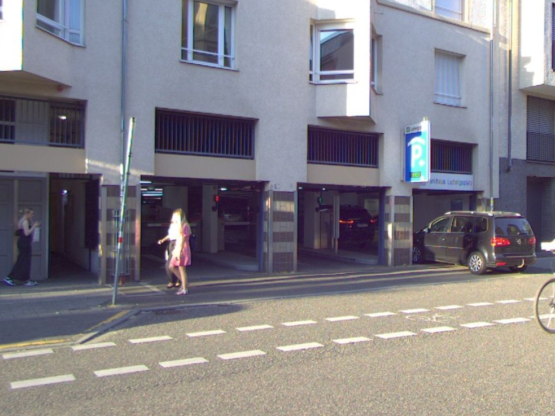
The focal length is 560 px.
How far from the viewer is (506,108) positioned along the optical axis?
18348 mm

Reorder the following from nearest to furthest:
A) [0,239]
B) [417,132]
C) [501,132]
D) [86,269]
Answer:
1. [0,239]
2. [86,269]
3. [417,132]
4. [501,132]

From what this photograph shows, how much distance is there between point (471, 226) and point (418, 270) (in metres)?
1.97

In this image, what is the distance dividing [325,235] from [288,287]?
9.16 m

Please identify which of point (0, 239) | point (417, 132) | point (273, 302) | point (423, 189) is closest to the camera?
point (273, 302)

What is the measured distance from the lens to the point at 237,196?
144ft

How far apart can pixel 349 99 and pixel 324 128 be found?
122cm

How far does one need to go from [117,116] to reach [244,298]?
502 cm

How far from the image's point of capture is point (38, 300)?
394 inches

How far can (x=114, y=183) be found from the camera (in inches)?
491

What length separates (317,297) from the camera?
1039 centimetres

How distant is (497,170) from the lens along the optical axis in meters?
18.4

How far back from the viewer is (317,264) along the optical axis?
1537cm

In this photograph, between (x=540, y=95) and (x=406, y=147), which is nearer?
(x=406, y=147)

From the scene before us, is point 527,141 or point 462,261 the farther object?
point 527,141

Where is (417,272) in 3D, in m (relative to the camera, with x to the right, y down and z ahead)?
(3.59, 1.59, 13.88)

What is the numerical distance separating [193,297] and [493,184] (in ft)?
39.4

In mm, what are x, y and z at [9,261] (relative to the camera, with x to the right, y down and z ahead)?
(-5441, 1059, 12024)

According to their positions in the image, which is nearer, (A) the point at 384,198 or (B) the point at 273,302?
(B) the point at 273,302

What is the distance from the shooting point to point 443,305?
919 cm

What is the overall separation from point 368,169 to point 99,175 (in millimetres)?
7373

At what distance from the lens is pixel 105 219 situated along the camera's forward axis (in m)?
12.4

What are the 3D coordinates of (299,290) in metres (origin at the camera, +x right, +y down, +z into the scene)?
(0.48, 1.62, 11.31)
